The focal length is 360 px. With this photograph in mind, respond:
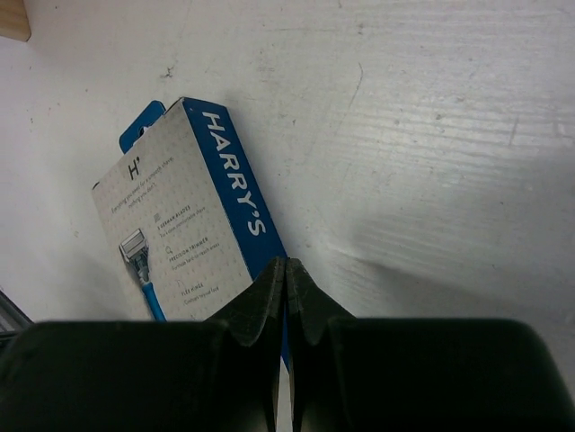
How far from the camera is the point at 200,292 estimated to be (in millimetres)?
189

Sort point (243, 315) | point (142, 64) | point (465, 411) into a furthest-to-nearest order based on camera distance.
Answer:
point (142, 64), point (243, 315), point (465, 411)

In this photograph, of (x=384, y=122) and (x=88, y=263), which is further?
(x=88, y=263)

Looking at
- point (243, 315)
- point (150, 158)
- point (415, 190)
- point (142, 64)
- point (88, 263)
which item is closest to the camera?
point (243, 315)

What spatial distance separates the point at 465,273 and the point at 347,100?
0.308 feet

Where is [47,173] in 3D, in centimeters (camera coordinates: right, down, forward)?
(-24.2, -4.2, 35.5)

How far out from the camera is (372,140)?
0.537ft

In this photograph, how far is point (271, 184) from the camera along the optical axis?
0.199 m

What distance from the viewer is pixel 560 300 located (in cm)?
12.9

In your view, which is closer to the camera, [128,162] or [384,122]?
[384,122]

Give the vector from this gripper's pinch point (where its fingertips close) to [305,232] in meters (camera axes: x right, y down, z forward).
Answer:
(0.013, -0.009, 0.040)

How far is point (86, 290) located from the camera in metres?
0.331

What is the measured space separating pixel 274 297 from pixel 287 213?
9.7cm

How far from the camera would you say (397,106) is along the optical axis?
15.6 cm

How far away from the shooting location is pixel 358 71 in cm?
16.4

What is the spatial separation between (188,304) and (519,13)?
0.651 feet

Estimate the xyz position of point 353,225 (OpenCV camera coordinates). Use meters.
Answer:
(0.033, 0.005, 0.173)

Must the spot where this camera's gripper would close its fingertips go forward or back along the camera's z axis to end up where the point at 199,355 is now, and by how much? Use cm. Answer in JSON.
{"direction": "back", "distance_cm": 11.2}

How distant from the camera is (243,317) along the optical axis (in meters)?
0.082

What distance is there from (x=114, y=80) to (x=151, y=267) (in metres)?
0.159

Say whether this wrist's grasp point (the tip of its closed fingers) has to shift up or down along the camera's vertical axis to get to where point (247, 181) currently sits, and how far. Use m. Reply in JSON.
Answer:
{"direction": "up", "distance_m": 0.037}

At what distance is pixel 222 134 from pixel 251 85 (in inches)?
1.30

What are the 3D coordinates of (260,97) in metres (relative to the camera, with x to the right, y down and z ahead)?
(-0.014, -0.065, 0.197)

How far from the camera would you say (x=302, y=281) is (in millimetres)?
110

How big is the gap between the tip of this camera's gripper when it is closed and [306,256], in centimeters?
4.3

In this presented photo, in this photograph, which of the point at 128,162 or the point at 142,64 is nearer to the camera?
the point at 128,162
